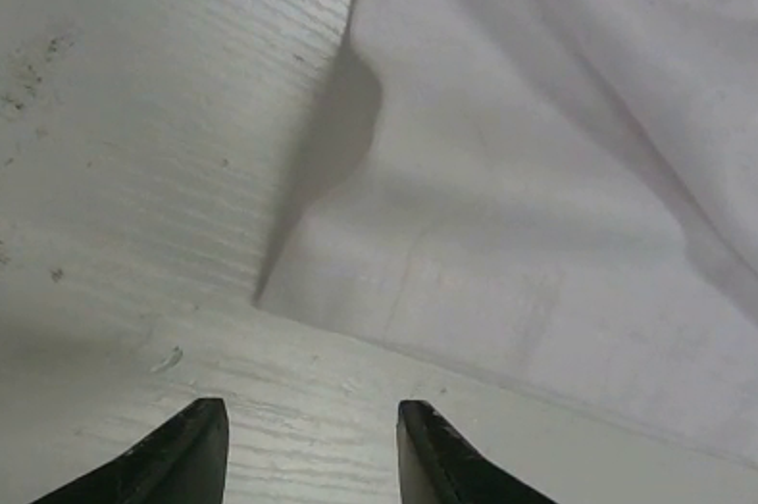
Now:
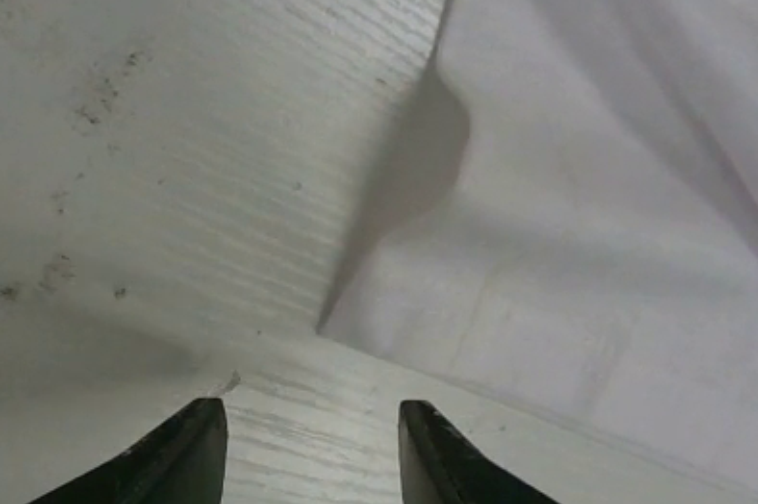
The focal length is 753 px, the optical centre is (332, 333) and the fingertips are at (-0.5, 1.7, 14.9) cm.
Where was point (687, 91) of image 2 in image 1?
[590, 55]
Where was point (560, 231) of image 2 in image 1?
[480, 195]
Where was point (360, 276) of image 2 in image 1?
[290, 246]
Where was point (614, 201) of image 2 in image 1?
[530, 163]
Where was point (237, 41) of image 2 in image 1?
[155, 23]
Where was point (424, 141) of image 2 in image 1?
[343, 113]
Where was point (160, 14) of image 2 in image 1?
[78, 0]
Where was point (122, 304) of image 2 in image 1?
[59, 286]
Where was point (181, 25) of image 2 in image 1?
[100, 10]
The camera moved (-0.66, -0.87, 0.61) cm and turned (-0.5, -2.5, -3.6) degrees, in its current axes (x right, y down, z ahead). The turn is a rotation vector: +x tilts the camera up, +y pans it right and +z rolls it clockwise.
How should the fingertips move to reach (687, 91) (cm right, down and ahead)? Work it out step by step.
Same point in image 1: (590, 55)
Lens distortion: small
Corrected for the turn = (590, 55) rotated by (0.5, 2.5, 3.6) degrees = (646, 61)
Shift in x = 646 − 687 = -41 px
Pixels from centre = 646 − 332 = 314 px
Depth = (focal length × move right − pixels from centre × move ahead) ÷ shift = (753 × (-0.66) − 314 × 0.61) ÷ (-41) = (-496.98 − 191.54) ÷ (-41) = -688.52 ÷ (-41) = 16.8 cm
Right of the camera = (x − centre x) × depth ÷ focal length = (687 − 332) × 16.8 ÷ 753 = 7.9 cm
Down from the camera = (y − centre y) × depth ÷ focal length = (91 − 333) × 16.8 ÷ 753 = -5.4 cm
Offset = (right, down, depth) − fingertips = (7.9, -5.4, 16.8) − (-0.5, 1.7, 14.9) = (8.4, -7.1, 1.9) cm
Is that point where the fingertips would close? no
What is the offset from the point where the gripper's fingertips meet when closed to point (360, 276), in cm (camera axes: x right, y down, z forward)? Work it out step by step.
Same point in image 1: (290, 246)
Lens distortion: small
Corrected for the turn = (290, 246) rotated by (0.5, 2.5, 3.6) degrees = (329, 238)
Shift in y = 238 − 276 = -38 px
Pixels from centre = 238 − 333 = -95 px
Depth = (focal length × move down − pixels from centre × move ahead) ÷ shift = (753 × (-0.87) − (-95) × 0.61) ÷ (-38) = (-655.11 − (-57.95)) ÷ (-38) = -597.16 ÷ (-38) = 15.7 cm
Right of the camera = (x − centre x) × depth ÷ focal length = (360 − 332) × 15.7 ÷ 753 = 0.6 cm
Down from the camera = (y − centre y) × depth ÷ focal length = (276 − 333) × 15.7 ÷ 753 = -1.2 cm
Offset = (right, down, depth) − fingertips = (0.6, -1.2, 15.7) − (-0.5, 1.7, 14.9) = (1.1, -2.9, 0.8) cm
Is that point where the fingertips would close? no
